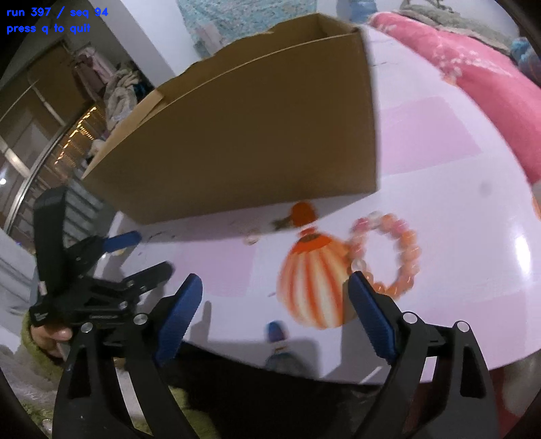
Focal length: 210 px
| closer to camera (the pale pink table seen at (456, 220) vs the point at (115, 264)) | pale pink table seen at (456, 220) |
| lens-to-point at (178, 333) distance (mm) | 77 |
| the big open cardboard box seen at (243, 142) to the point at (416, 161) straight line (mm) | 122 |
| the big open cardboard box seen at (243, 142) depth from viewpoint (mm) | 101 |
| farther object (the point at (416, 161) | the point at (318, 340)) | point at (416, 161) |
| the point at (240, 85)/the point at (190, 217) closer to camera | point at (240, 85) |
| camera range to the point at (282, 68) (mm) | 61 |
